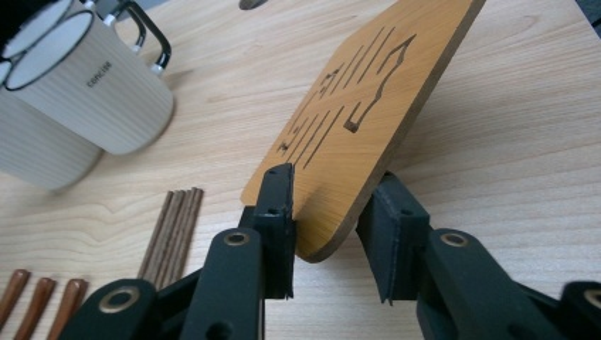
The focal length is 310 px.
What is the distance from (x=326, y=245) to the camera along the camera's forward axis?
83mm

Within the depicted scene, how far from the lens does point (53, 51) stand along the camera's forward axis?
26.5 cm

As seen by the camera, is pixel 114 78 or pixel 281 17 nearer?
pixel 114 78

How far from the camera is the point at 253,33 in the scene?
316 millimetres

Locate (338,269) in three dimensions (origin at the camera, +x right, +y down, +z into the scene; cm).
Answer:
(2.1, 5.3, 16.3)

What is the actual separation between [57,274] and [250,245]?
266 mm

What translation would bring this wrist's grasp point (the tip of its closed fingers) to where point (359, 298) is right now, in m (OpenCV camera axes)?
(0.021, 0.055, 0.040)

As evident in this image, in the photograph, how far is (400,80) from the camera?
0.095m

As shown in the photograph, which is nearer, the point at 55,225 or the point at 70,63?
the point at 70,63

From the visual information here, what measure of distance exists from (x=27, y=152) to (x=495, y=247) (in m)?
0.347

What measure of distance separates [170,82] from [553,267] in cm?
34.6

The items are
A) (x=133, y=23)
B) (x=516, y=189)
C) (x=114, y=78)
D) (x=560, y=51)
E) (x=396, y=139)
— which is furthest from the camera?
(x=133, y=23)

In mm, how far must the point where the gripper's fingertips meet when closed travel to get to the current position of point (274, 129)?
131

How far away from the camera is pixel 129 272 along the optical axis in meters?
0.218

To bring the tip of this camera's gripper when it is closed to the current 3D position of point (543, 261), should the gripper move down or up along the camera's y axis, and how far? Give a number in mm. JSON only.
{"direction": "down", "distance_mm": 31}

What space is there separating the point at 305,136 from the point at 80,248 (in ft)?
0.726

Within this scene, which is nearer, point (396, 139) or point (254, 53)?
point (396, 139)

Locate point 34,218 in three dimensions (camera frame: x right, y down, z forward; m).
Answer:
(-0.261, 0.048, 0.301)

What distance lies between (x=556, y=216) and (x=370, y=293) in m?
0.091

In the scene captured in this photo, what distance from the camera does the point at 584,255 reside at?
5.01 inches

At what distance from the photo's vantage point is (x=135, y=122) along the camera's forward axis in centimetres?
26.4

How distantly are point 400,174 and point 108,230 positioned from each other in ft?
0.760

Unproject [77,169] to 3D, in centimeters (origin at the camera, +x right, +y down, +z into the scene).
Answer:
(-21.3, -0.1, 29.3)

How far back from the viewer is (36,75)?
0.843ft

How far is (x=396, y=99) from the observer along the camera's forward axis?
91mm

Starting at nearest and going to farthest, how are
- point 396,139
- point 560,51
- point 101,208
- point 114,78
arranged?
point 396,139 → point 560,51 → point 114,78 → point 101,208

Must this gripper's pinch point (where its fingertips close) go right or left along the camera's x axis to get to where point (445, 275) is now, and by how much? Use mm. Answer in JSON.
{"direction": "right", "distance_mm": 20}
